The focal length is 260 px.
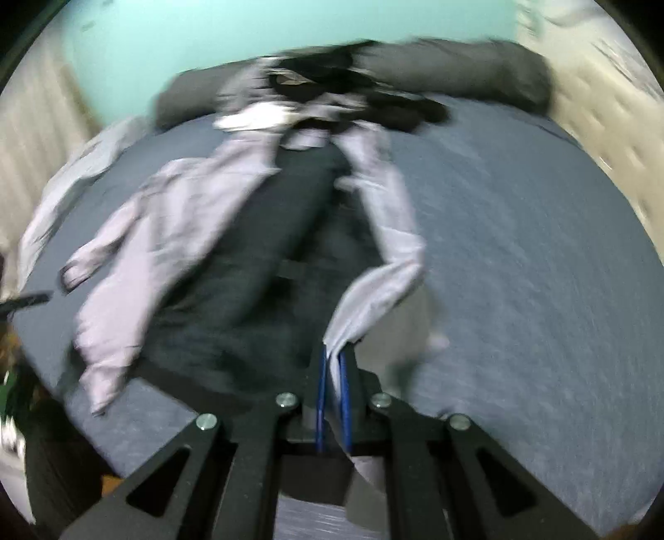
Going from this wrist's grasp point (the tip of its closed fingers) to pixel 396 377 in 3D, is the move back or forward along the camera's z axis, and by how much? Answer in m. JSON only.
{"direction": "forward", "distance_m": 0.098}

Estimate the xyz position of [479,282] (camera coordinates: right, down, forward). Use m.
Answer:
(0.179, -0.006, 0.281)

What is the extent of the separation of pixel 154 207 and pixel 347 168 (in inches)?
15.40

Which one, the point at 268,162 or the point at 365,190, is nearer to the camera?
the point at 365,190

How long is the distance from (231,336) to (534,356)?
1.108ft

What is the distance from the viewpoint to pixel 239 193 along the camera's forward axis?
1.338ft

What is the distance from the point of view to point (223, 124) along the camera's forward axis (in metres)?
0.650

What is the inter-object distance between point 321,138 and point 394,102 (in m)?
0.266

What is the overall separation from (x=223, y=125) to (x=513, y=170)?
817mm

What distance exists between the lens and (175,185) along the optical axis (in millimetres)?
429

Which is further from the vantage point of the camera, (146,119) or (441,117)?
(146,119)

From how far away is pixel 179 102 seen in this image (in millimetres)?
751

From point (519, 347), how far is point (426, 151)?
0.430 meters

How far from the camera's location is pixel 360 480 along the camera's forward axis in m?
0.173

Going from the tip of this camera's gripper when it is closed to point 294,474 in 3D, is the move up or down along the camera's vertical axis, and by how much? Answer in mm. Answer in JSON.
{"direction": "down", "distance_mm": 129}

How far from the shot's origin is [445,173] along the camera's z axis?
42.0 cm

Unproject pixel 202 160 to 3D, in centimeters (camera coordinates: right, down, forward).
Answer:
(-30.8, -29.8, 49.4)

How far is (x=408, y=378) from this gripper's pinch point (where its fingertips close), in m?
0.133

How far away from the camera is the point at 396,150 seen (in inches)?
18.90

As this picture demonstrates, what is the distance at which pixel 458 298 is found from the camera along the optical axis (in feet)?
0.899

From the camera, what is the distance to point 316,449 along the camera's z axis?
0.222 ft

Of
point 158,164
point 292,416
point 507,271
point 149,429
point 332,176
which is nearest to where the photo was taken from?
point 292,416

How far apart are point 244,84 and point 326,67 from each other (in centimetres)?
25.1

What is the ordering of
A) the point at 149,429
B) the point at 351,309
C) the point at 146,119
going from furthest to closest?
1. the point at 146,119
2. the point at 149,429
3. the point at 351,309

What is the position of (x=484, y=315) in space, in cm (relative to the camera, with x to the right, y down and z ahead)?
(17.1, 3.2, 25.4)

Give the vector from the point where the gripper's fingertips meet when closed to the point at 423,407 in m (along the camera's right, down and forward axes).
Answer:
(0.084, 0.077, 0.083)
